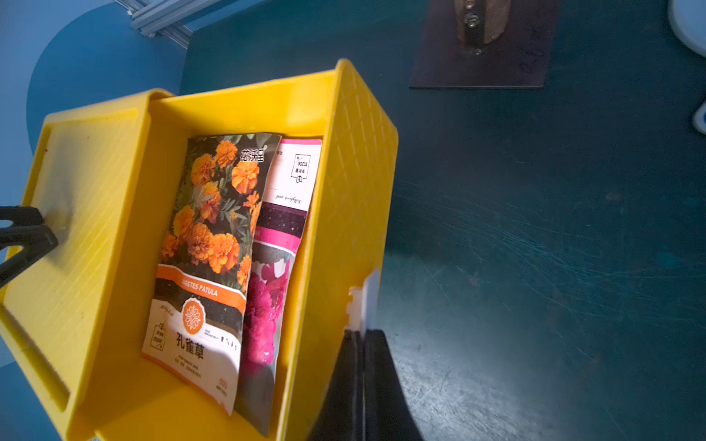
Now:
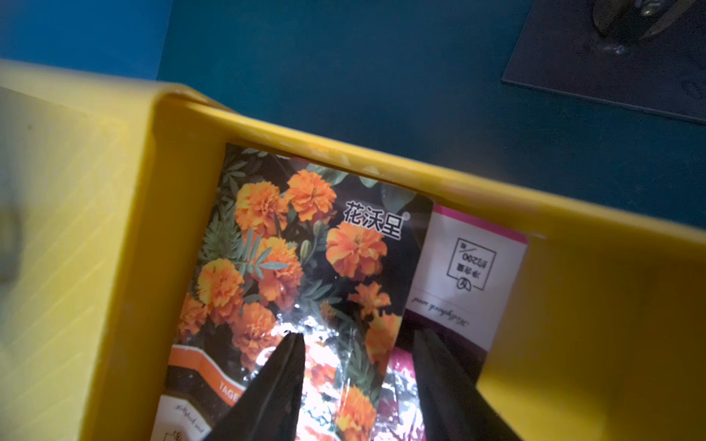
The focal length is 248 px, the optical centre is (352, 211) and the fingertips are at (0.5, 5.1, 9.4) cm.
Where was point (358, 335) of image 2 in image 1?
[248, 225]
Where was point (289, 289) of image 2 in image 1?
[214, 208]
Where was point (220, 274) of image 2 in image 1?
[184, 215]
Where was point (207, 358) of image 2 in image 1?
[177, 269]
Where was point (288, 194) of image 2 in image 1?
[216, 156]
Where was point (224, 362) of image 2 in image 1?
[184, 265]
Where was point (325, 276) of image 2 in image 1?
[232, 196]
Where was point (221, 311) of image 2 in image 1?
[184, 236]
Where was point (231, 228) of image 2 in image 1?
[189, 186]
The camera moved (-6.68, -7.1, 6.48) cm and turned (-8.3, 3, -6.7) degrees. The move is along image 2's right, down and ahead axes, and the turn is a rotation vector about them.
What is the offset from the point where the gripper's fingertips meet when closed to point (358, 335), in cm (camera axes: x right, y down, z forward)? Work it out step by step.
Match in image 1: (248, 225)
Lens distortion: small
With the camera's turn undone = (248, 225) rotated by (8.3, -3, 6.7) degrees = (233, 176)
Shift in y = 176 − 335 = -159 px
Pixels from centre = 176 − 211 = -35 px
Depth = (focal length × move down − pixels from centre × move ahead) ÷ shift = (248 × (-7.1) − (-35) × 6.48) ÷ (-159) = (-1760.8 − (-226.8)) ÷ (-159) = -1534 ÷ (-159) = 9.6 cm
Right of the camera ≈ 0.2 cm
Down from the camera ≈ 4.5 cm
Offset = (right, down, depth) − fingertips = (0.2, 4.5, 9.6) − (0.5, 5.1, 9.4) = (-0.3, -0.6, 0.2) cm
Would closing now pinch that exact spot? yes
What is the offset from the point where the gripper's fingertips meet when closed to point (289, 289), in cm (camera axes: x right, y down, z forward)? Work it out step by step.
Match in image 1: (214, 208)
Lens distortion: small
With the camera's turn undone = (214, 208) rotated by (8.3, -3, 6.7) degrees = (197, 153)
Shift in y = 153 − 289 = -136 px
Pixels from centre = 153 − 211 = -58 px
Depth = (focal length × move down − pixels from centre × move ahead) ÷ shift = (248 × (-7.1) − (-58) × 6.48) ÷ (-136) = (-1760.8 − (-375.84)) ÷ (-136) = -1384.96 ÷ (-136) = 10.2 cm
Right of the camera ≈ -2.5 cm
Down from the camera ≈ 3.0 cm
Offset = (right, down, depth) − fingertips = (-2.5, 3.0, 10.2) − (0.5, 5.1, 9.4) = (-3.0, -2.1, 0.8) cm
Would closing now pinch that exact spot? no
